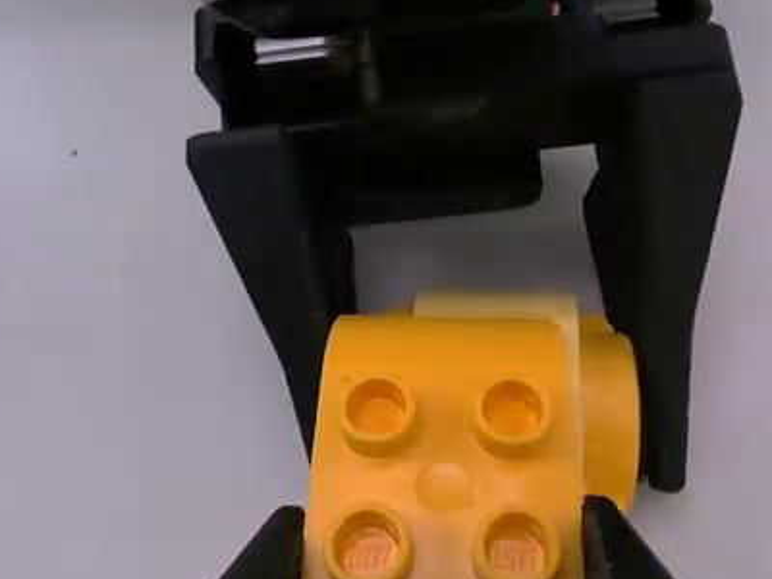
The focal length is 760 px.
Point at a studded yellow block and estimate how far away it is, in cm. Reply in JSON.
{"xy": [468, 412], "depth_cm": 9.4}
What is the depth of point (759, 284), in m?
0.19
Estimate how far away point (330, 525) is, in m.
0.08
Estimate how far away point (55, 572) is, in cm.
15.9
